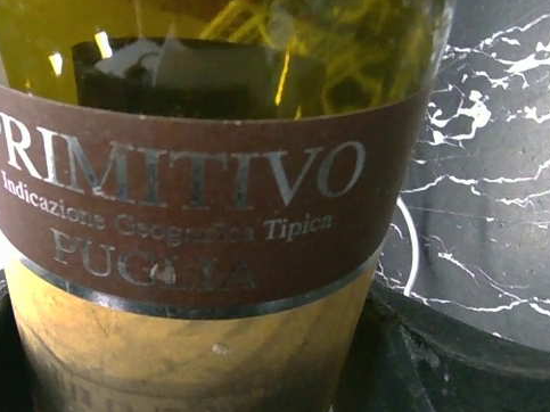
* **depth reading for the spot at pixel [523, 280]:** 29.9 cm
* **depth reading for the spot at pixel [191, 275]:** 6.1 cm
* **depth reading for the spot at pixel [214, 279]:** 6.2 cm
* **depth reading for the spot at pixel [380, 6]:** 5.5 cm
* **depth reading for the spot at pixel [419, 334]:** 8.9 cm
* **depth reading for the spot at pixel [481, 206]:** 32.3 cm
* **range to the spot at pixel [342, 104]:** 5.7 cm
